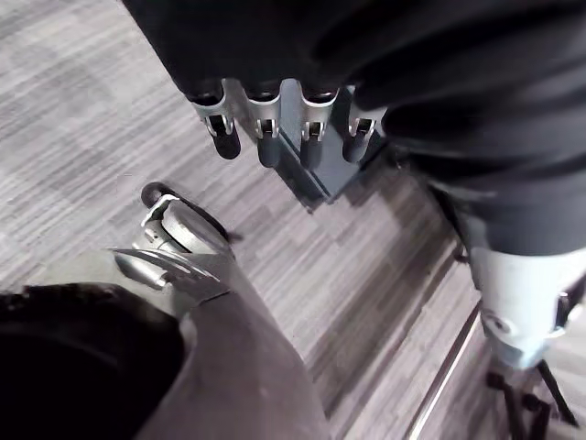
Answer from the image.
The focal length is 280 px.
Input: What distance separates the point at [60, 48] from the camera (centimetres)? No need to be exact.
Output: Its depth is about 49 cm.
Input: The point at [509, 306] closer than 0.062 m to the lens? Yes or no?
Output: no
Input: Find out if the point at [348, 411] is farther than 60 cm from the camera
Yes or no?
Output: yes
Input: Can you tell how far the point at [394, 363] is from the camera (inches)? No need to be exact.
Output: The camera is 32 in from the point at [394, 363].
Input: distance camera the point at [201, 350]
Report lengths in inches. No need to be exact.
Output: 5 in or so.
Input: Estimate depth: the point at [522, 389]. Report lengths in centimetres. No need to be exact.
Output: That's 109 cm.
